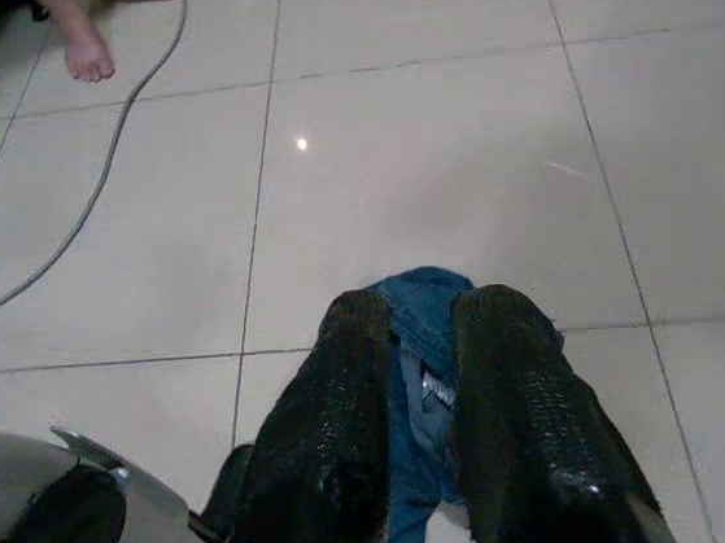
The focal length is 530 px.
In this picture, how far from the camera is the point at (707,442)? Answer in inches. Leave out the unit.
25.9
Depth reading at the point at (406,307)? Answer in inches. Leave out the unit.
29.0
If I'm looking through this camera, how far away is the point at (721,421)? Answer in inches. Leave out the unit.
26.2
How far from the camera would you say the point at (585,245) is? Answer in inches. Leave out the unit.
31.9
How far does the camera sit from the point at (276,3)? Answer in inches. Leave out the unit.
47.2
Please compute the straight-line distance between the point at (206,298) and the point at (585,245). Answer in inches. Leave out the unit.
24.3
